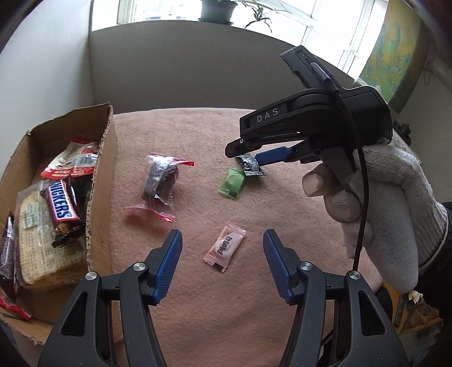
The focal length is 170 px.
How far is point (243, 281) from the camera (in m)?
0.143
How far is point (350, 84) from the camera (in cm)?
80.0
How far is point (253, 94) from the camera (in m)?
0.769
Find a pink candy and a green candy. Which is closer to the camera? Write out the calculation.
Pink candy: at (225, 250), depth ≈ 15.8 cm
Green candy: at (233, 182), depth ≈ 20.9 cm
Depths: 15.8 < 20.9
Answer: pink candy
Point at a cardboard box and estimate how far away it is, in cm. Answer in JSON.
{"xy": [103, 158], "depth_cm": 13.1}
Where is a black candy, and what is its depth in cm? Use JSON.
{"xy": [250, 165], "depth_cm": 22.9}
